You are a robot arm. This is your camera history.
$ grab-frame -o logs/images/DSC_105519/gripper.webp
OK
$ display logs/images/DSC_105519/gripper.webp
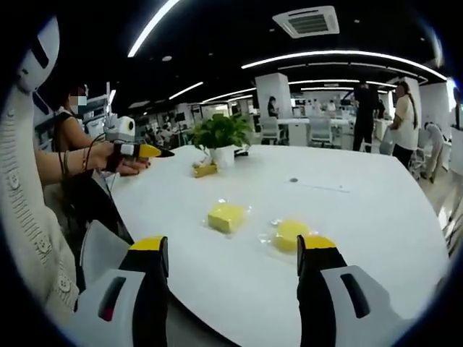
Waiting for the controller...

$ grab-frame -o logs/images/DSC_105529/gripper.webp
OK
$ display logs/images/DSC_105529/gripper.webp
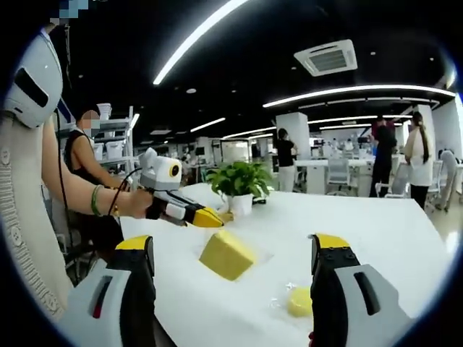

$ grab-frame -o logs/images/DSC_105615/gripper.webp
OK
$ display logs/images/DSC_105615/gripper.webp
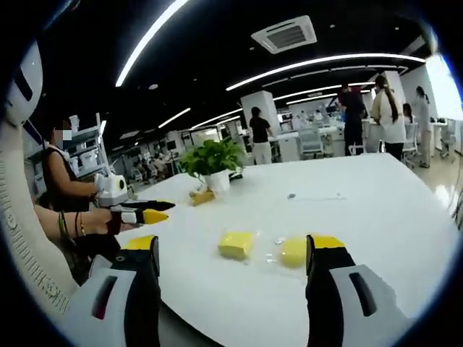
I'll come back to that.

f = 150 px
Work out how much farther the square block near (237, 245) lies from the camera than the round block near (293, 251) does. About 8.0 centimeters
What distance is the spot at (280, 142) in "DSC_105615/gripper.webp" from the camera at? About 321.4 centimeters
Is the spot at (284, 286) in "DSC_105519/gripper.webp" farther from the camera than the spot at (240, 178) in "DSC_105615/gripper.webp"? No
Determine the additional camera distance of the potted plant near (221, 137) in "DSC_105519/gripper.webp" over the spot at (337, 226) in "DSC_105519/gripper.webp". About 47.5 centimeters
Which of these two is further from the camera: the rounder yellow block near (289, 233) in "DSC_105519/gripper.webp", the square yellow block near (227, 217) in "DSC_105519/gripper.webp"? The square yellow block
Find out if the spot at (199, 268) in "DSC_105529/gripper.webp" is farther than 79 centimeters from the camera No
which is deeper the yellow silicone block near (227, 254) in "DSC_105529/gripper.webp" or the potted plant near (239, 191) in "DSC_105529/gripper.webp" The potted plant
